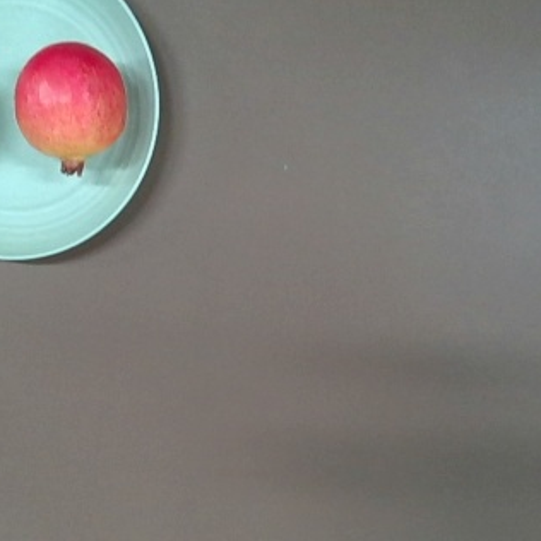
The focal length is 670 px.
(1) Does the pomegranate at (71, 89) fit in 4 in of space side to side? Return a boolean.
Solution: true
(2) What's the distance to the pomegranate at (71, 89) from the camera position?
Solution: roughly 43.6 cm
